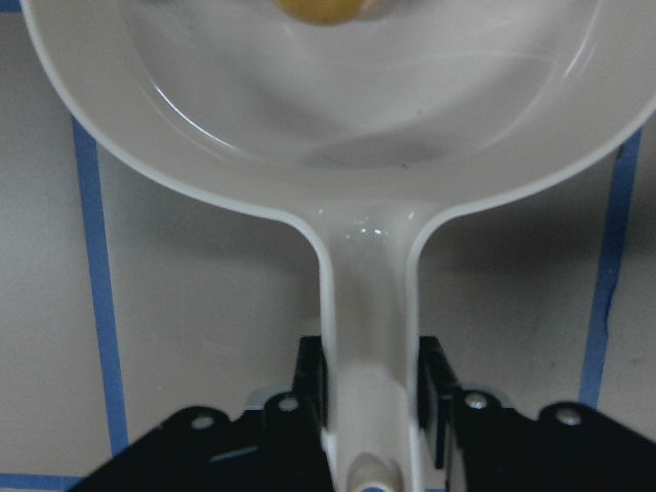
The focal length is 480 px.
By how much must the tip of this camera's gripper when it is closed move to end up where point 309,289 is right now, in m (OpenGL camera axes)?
(-0.024, 0.017, -0.068)

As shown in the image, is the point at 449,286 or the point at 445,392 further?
the point at 449,286

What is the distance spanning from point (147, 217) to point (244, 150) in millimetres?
58

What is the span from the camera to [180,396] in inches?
9.56

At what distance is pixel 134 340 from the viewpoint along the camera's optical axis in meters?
0.236

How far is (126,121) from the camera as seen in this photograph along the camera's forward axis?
170 millimetres

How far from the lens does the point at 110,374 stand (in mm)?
241

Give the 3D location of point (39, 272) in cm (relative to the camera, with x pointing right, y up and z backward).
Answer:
(-14.2, -1.3, -22.9)

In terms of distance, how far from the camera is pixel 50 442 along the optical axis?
0.825 ft

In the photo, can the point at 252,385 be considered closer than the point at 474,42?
No

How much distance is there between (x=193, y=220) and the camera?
0.725 ft

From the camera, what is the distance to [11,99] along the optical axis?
0.688 ft

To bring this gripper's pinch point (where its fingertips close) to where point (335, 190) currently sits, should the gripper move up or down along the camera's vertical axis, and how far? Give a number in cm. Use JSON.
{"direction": "up", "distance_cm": 6.0}

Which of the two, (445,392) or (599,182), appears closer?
(445,392)

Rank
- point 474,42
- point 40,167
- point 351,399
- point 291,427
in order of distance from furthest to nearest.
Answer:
point 40,167 → point 474,42 → point 351,399 → point 291,427

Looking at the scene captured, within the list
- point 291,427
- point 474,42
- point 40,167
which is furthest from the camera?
point 40,167

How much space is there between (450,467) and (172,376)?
17.0cm

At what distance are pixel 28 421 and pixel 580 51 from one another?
31.5 centimetres

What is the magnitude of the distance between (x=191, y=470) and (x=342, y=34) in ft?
0.546

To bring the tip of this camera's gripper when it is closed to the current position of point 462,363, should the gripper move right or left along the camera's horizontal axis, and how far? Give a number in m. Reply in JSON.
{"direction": "right", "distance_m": 0.051}

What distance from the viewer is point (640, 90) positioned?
0.159 m

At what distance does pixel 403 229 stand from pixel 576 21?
0.388 ft

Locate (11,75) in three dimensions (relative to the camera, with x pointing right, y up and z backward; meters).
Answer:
(-0.141, 0.074, -0.207)

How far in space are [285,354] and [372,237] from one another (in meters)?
0.103

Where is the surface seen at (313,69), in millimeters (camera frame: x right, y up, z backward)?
(-10, 72, -197)

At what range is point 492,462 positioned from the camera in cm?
8.0

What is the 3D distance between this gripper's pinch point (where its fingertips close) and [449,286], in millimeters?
81
